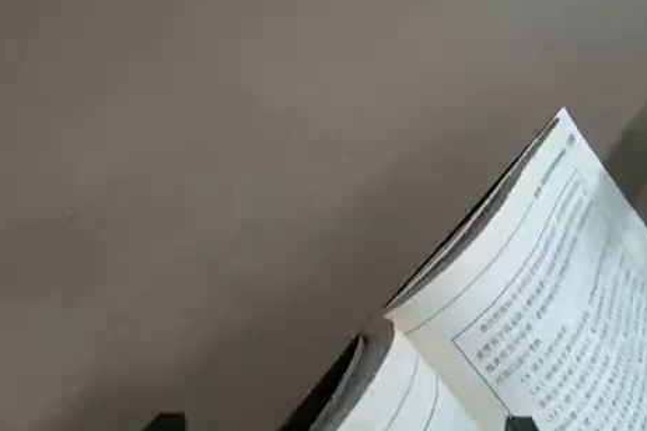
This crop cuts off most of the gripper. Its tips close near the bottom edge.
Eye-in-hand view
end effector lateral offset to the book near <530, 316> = Right 2.7 inches
